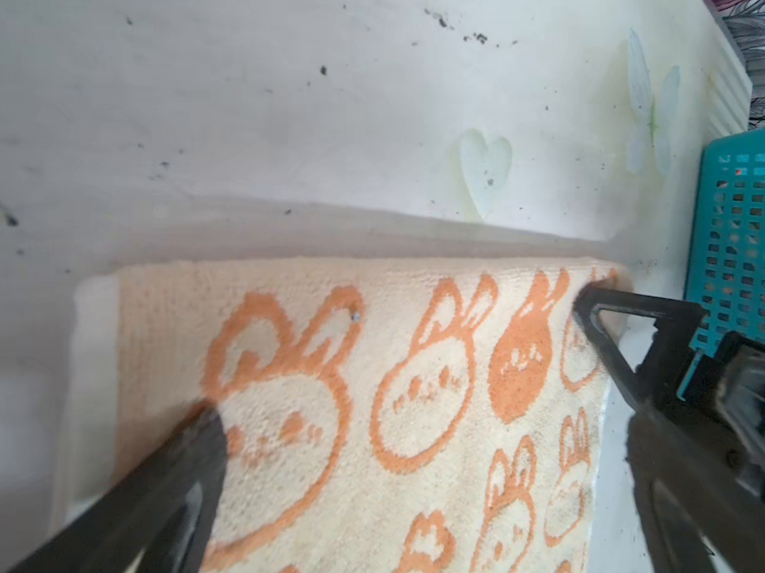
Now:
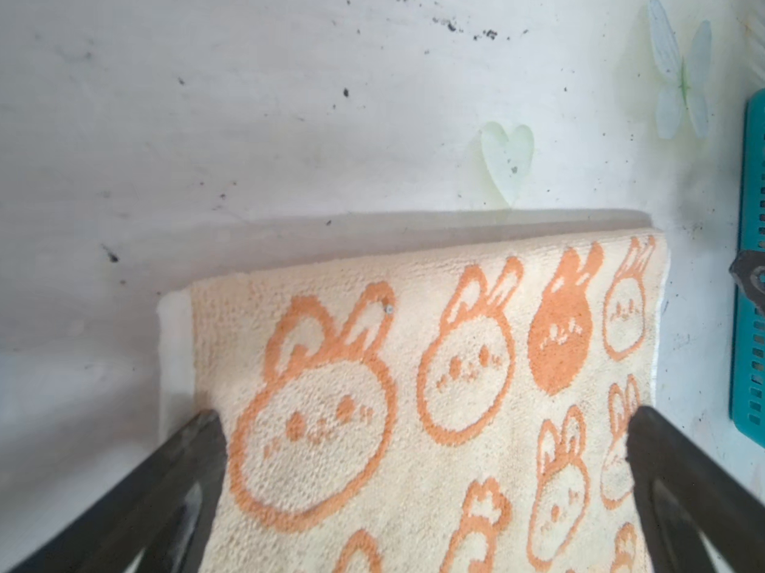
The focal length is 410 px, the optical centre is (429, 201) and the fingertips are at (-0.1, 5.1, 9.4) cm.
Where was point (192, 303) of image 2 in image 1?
[120, 290]
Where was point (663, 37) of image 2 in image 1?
[638, 74]
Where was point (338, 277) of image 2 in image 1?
[302, 276]
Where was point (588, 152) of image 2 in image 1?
[562, 175]
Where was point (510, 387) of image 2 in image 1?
[467, 412]
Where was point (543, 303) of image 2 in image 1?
[509, 327]
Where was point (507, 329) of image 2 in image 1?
[471, 351]
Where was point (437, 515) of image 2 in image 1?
[377, 552]
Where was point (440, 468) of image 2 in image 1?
[386, 499]
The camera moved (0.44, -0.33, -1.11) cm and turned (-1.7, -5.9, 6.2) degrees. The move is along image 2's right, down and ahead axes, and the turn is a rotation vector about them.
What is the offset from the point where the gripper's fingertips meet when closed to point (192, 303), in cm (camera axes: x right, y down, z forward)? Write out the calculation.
Match in image 1: (120, 290)
Lens distortion: small
With the camera's turn undone = (120, 290) rotated by (1.7, 5.9, -6.2) degrees = (193, 300)
Disparity in y = 300 - 303 = -3 px, too small to triangulate
Depth ≈ 10.1 cm
Right of the camera ≈ -5.8 cm
Down from the camera ≈ 2.3 cm
From the fingertips = (right, down, depth) - fingertips = (-5.8, 2.3, 10.1) - (-0.1, 5.1, 9.4) = (-5.7, -2.8, 0.7) cm
Between the fingers? no
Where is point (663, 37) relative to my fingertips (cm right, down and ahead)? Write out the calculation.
Match in image 1: (638, 74)
Lens distortion: small
With the camera's turn undone = (638, 74) rotated by (1.7, 5.9, -6.2) degrees = (680, 27)
Disparity in x = 680 - 663 = 17 px
Pixels from centre = 680 - 429 = 251 px
Depth = (focal length * move right - pixels from centre * move ahead) / disparity = (410 * 0.44 - 251 * (-1.11)) / 17 = (180.4 - (-278.61)) / 17 = 459.01 / 17 = 27.0 cm
Right of the camera ≈ 15.5 cm
Down from the camera ≈ -10.1 cm
From the fingertips = (right, down, depth) - fingertips = (15.5, -10.1, 27.0) - (-0.1, 5.1, 9.4) = (15.6, -15.2, 17.6) cm
Between the fingers? no
